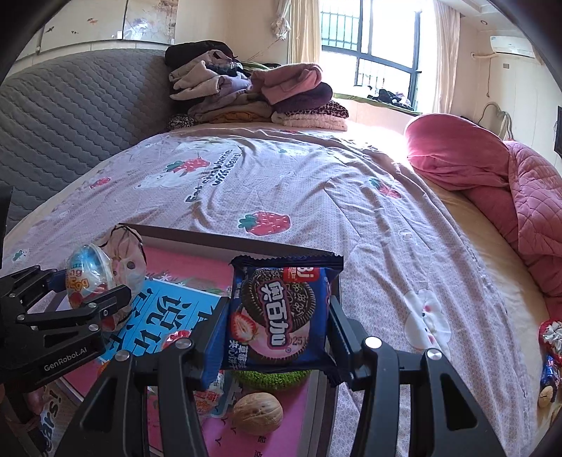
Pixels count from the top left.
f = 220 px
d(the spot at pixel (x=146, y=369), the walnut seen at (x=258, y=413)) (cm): 7.9
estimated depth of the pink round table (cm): no pink round table in this image
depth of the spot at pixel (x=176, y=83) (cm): 84.5
